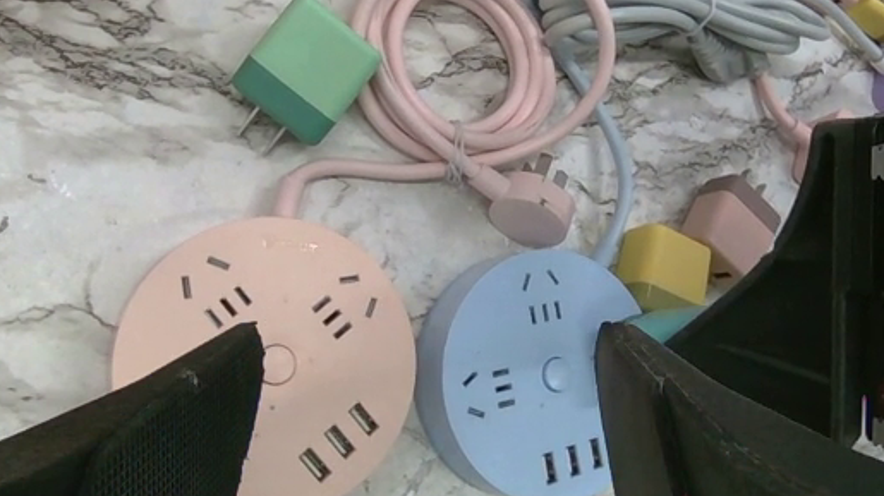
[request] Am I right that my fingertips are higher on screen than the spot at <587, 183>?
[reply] No.
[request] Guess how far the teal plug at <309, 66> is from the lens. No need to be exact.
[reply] About 28 cm.
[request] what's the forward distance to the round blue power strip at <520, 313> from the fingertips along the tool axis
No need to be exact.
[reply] About 10 cm.
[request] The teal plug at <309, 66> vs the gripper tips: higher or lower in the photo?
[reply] Higher.
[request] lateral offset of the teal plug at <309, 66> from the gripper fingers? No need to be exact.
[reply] Left by 5 cm.
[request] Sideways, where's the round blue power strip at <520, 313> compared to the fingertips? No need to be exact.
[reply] Right by 3 cm.
